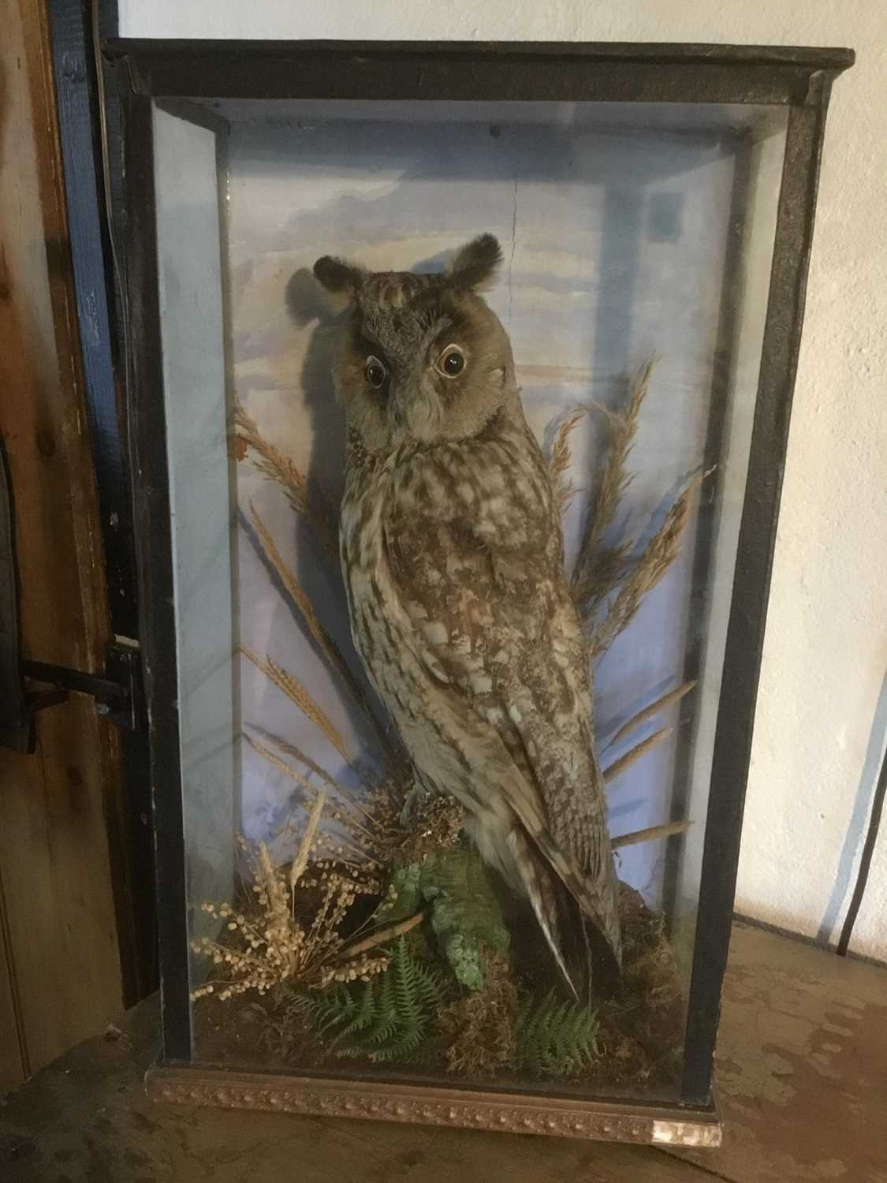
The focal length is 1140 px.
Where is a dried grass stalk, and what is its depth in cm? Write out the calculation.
Location: (318, 629)
Endpoints: (250, 504), (392, 755)
Span in the image = √((392 - 250)² + (755 - 504)²) = 288 px
Physical span ≈ 15.6 cm
Depth = focal length · physical span / span in the image = 1140 · 15.6 / 288 = 61.8 cm
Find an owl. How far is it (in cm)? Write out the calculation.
Location: (473, 589)
Endpoints: (390, 276), (579, 991)
Span in the image = √((579 - 390)² + (991 - 276)²) = 740 px
Physical span ≈ 35.6 cm
Depth = focal length · physical span / span in the image = 1140 · 35.6 / 740 = 54.8 cm
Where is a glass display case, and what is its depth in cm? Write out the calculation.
Location: (461, 555)
Endpoints: (437, 1118), (478, 50)
Span in the image = √((478 - 437)² + (1118 - 50)²) = 1069 px
Physical span ≈ 51.6 cm
Depth = focal length · physical span / span in the image = 1140 · 51.6 / 1069 = 55.0 cm
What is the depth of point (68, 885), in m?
0.78
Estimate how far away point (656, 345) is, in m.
0.55
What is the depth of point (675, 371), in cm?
53.7
